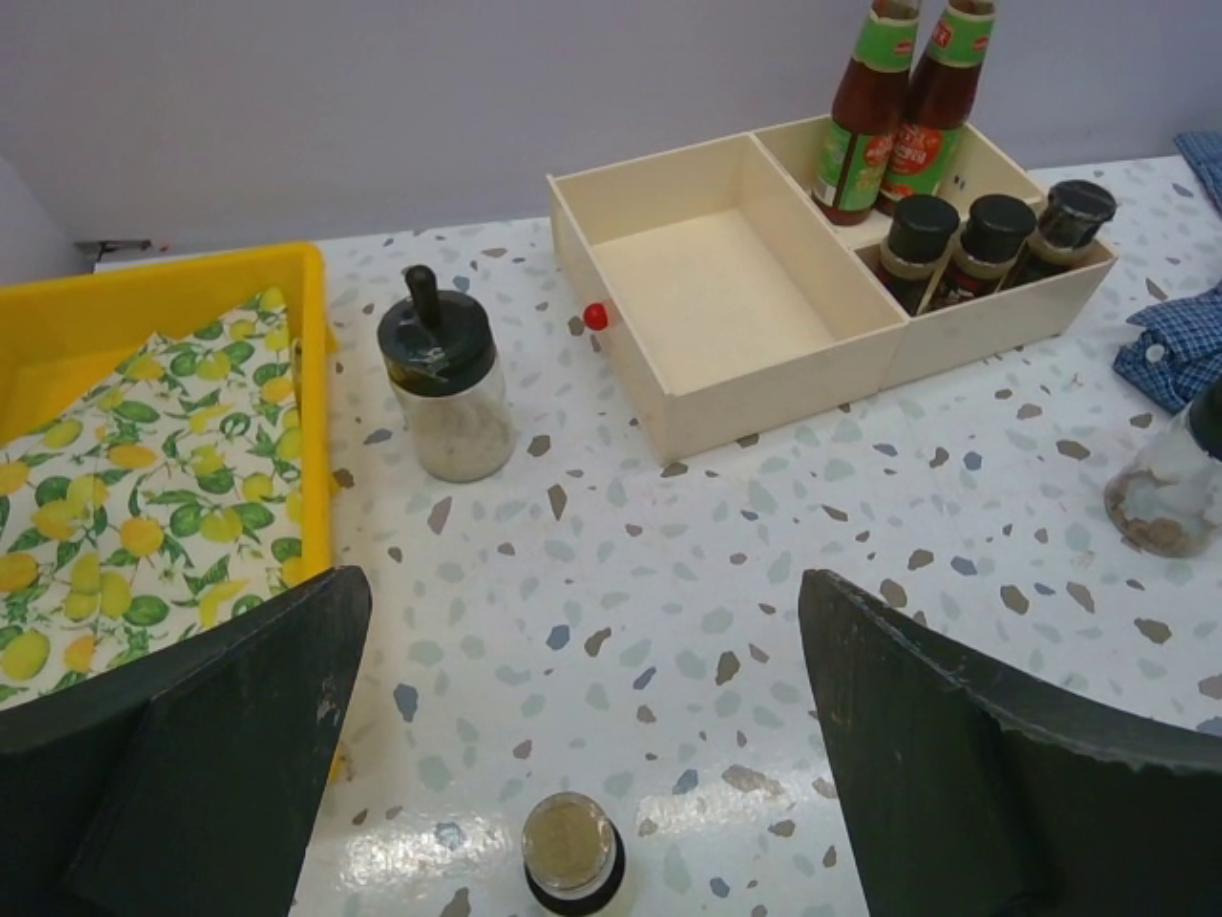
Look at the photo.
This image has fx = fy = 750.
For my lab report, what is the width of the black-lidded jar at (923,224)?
3.5 centimeters
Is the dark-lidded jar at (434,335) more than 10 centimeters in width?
no
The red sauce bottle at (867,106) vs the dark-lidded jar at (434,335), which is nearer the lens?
the dark-lidded jar
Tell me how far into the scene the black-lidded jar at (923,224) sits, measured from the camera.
46.1 centimeters
